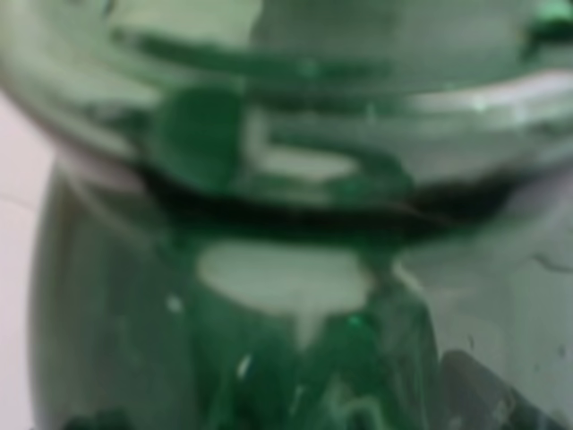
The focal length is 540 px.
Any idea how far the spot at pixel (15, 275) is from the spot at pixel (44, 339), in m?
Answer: Just about 0.022 m.
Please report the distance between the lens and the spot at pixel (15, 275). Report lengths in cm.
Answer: 16.5 cm from the camera.
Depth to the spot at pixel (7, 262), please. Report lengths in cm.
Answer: Approximately 16.3 cm.
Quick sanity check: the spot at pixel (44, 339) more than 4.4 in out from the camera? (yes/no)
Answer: yes
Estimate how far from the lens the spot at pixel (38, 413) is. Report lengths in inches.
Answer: Maybe 6.6 in.
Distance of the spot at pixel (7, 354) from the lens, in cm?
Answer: Roughly 16.3 cm from the viewpoint.
